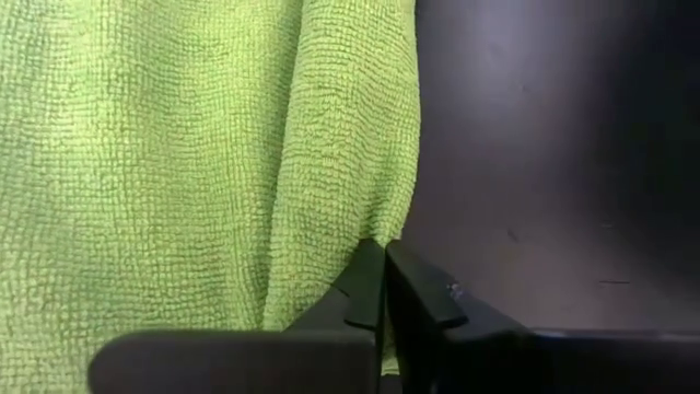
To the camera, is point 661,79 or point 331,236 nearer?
point 331,236

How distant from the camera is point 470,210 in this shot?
135 mm

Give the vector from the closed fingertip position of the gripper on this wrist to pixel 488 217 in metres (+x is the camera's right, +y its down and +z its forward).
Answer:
(0.042, -0.013, 0.027)

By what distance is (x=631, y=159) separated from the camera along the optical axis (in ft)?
0.564

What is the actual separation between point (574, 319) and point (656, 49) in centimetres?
16.7

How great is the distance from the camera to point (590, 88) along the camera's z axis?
0.568ft

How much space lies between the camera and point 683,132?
0.623 ft

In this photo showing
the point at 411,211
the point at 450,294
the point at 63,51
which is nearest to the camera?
the point at 450,294

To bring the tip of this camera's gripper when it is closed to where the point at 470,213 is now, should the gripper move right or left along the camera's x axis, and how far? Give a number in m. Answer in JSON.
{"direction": "right", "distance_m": 0.035}

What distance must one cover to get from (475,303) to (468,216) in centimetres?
7.1

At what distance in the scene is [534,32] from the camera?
169 millimetres

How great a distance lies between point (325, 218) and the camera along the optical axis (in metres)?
0.096

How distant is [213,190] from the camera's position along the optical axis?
0.102 meters

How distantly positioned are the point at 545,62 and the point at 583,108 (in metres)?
0.029

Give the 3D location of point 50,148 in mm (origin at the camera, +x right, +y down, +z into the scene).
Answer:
(-76, -13, 88)

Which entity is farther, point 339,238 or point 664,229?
point 664,229

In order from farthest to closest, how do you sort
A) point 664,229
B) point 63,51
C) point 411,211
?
point 664,229 > point 411,211 > point 63,51

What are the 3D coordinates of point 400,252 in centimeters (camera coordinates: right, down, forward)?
(1.3, 1.4, 9.4)

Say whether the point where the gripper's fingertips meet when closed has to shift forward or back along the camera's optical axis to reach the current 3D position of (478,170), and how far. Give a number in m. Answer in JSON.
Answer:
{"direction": "forward", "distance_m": 0.030}

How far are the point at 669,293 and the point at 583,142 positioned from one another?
8.0 cm

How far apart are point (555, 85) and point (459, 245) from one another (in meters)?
0.096

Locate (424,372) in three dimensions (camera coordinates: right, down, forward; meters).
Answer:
(0.014, 0.034, 0.071)

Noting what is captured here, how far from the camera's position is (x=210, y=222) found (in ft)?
0.326

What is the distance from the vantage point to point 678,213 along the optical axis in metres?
0.175

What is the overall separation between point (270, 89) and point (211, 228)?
0.049 meters

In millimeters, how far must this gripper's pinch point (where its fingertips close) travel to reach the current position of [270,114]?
59

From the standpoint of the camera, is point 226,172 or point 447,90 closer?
point 226,172
